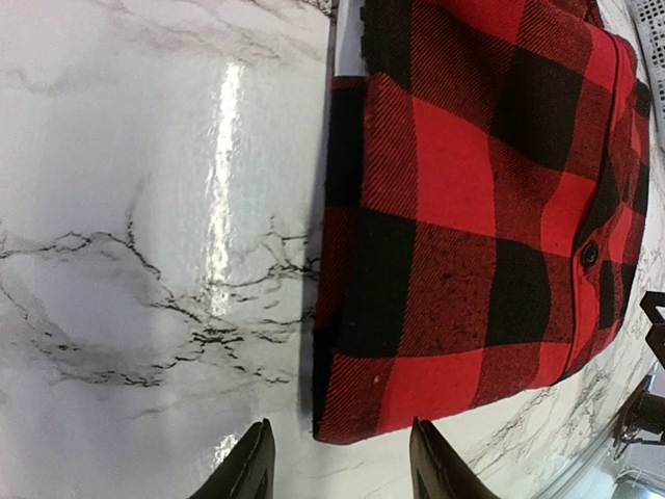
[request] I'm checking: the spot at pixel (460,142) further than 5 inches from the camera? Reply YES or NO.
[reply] NO
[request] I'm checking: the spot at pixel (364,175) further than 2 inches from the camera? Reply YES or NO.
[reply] YES
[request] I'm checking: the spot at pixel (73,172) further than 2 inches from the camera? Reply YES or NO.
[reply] YES
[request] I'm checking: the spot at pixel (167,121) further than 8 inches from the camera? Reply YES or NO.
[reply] NO
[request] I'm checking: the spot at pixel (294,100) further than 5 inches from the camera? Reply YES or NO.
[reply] NO
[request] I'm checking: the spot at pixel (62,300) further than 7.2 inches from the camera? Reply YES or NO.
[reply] NO
